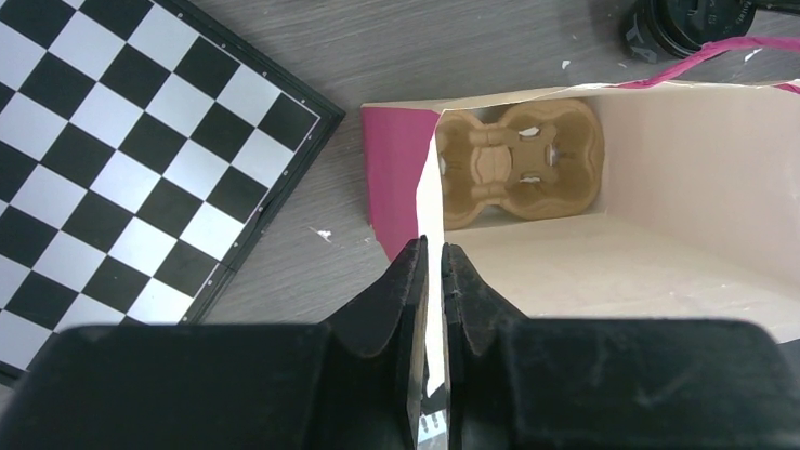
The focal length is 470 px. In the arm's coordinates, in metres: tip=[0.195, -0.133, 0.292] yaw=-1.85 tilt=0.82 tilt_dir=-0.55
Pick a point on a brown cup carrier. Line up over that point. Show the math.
Brown cup carrier: at (523, 160)
Spot straight below the gripper: (350, 184)
Gap right in the image ≈ 0.151 m
Gap up in the image ≈ 0.021 m
Image right, in the arm's axes = (cos(yaw), sin(yaw)) = (cos(-1.85), sin(-1.85)) = (-0.276, -0.961)
Image up, in the arm's axes = (-sin(yaw), cos(yaw)) = (0.961, -0.276)
Move = gap right × image right + gap up × image up = 0.151 × (-0.276, -0.961) + 0.021 × (0.961, -0.276) = (-0.021, -0.151) m
Target = tip + move = (0.195, -0.133) + (-0.021, -0.151) = (0.174, -0.284) m
Length of the move = √((-0.021)² + (-0.151)²) = 0.152 m
Lined up before the move (within 0.02 m)? 0.152 ≥ 0.02, so no
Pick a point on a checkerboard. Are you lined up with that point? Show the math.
Checkerboard: at (112, 126)
Spot straight below the gripper: (350, 184)
Gap right in the image ≈ -0.177 m
Gap up in the image ≈ 0.049 m
Image right, in the arm's axes = (cos(yaw), sin(yaw)) = (cos(-1.85), sin(-1.85)) = (-0.276, -0.961)
Image up, in the arm's axes = (-sin(yaw), cos(yaw)) = (0.961, -0.276)
Move = gap right × image right + gap up × image up = -0.177 × (-0.276, -0.961) + 0.049 × (0.961, -0.276) = (0.096, 0.157) m
Target = tip + move = (0.195, -0.133) + (0.096, 0.157) = (0.291, 0.024) m
Length of the move = √(0.096² + 0.157²) = 0.184 m
Lined up (within 0.02 m)? 0.184 ≥ 0.02, so no
